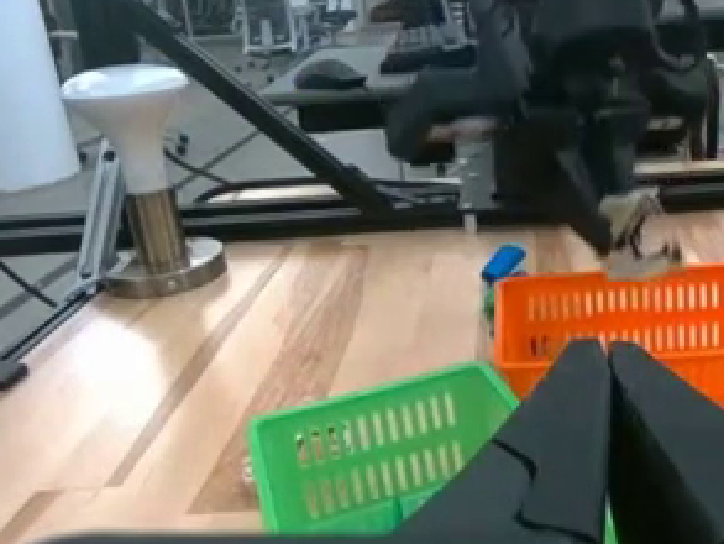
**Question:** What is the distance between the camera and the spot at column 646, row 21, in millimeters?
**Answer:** 387 millimeters.

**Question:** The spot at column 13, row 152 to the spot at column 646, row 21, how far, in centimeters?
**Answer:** Best guess: 359.5 centimeters.

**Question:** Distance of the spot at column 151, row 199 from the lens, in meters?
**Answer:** That's 0.696 meters.

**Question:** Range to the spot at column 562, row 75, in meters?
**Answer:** That's 0.413 meters.

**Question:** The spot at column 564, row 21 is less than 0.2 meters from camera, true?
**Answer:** No

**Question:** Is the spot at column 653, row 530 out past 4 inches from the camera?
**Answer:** No

